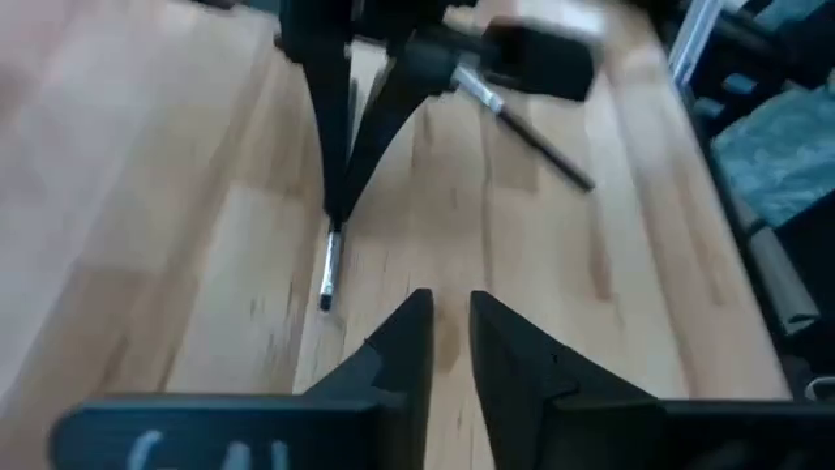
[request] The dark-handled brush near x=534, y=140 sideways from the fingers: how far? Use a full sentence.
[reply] The left/right displacement of the dark-handled brush near x=534, y=140 relative to the tool tip is 6.7 centimetres to the right.
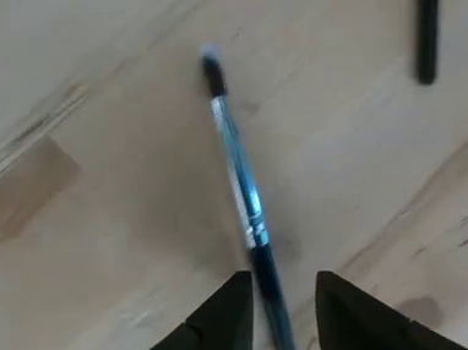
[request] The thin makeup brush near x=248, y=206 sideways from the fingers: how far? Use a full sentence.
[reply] The left/right displacement of the thin makeup brush near x=248, y=206 relative to the tool tip is 1.2 centimetres to the left.
